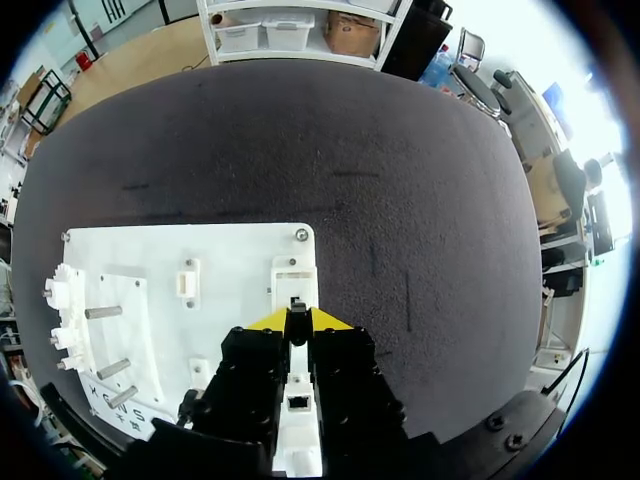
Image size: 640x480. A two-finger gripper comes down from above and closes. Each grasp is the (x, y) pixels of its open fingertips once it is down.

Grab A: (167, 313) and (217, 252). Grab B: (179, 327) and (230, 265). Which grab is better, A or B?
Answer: A

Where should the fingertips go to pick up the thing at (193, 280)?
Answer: [[171, 282], [210, 286]]

